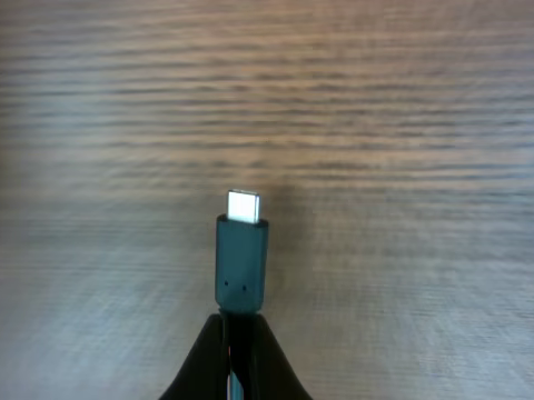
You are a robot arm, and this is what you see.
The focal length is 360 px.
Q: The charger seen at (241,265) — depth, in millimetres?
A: 90 millimetres
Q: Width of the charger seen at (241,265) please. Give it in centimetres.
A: 1.3 centimetres
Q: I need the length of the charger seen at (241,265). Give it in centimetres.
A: 3.2 centimetres
